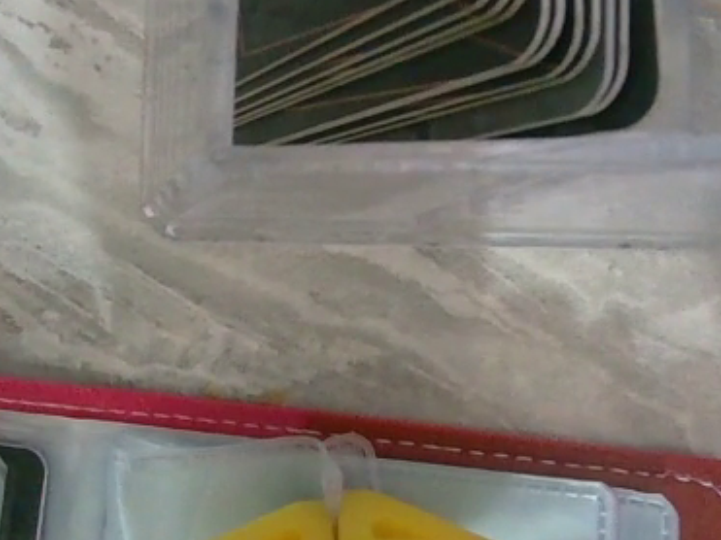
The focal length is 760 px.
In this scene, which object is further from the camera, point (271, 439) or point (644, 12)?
point (271, 439)

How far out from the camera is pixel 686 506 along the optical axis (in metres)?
0.102

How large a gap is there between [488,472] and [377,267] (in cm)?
3.1

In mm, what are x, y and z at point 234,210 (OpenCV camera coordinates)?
(-17, -8, 103)

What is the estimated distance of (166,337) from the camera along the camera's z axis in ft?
0.338

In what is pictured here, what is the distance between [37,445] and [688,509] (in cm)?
8.6

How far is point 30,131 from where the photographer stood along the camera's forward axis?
10.4 cm

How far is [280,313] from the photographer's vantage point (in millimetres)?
103

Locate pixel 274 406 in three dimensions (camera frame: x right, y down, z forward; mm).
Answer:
(-12, 18, 102)

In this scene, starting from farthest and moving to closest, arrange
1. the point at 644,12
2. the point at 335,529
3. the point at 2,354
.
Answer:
the point at 2,354 → the point at 335,529 → the point at 644,12

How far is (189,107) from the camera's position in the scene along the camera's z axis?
10.4cm

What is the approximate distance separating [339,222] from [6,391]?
0.050 meters

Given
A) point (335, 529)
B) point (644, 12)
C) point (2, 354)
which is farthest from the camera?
point (2, 354)

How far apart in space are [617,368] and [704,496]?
2.0 centimetres

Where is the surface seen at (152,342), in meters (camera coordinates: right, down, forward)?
(-0.029, 0.010, 0.103)

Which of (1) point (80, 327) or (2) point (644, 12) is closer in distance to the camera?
(2) point (644, 12)

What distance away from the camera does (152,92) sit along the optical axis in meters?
0.104

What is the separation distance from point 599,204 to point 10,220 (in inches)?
3.19

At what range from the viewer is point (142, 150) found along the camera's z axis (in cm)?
10.4

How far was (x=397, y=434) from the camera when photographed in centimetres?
10.2

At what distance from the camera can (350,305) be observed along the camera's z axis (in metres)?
0.103
